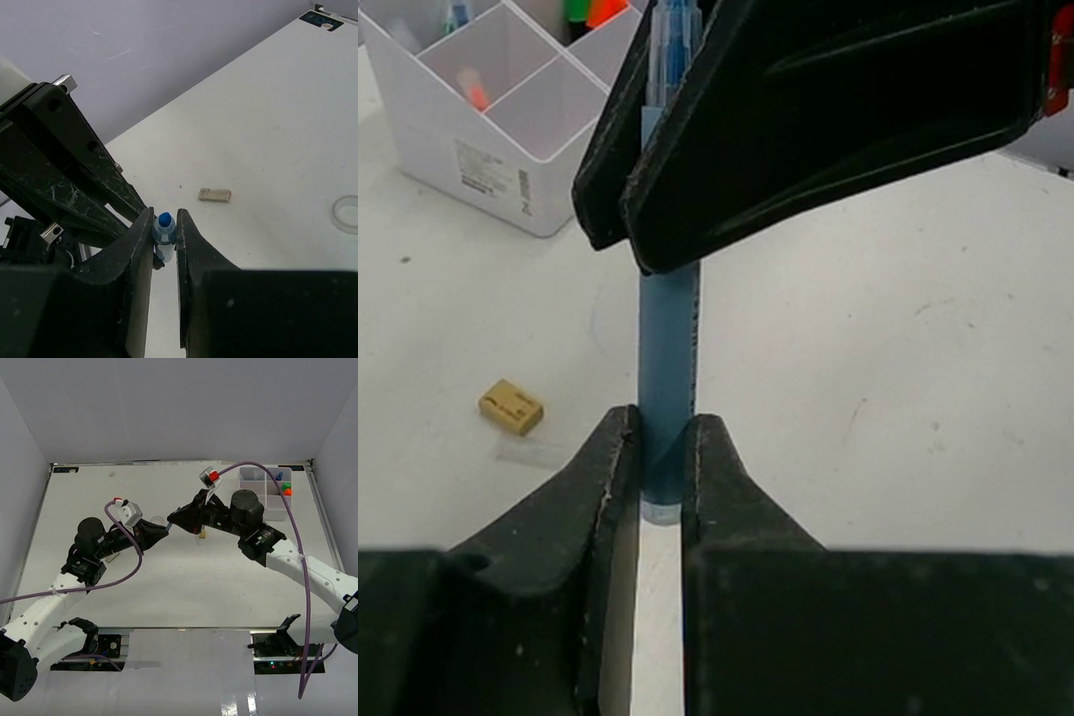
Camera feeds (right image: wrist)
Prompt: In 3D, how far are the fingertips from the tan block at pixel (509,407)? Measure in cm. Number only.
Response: 30.9

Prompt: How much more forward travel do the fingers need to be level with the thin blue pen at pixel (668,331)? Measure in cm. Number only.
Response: 0.7

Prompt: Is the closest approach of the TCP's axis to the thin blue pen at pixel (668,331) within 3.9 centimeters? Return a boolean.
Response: True

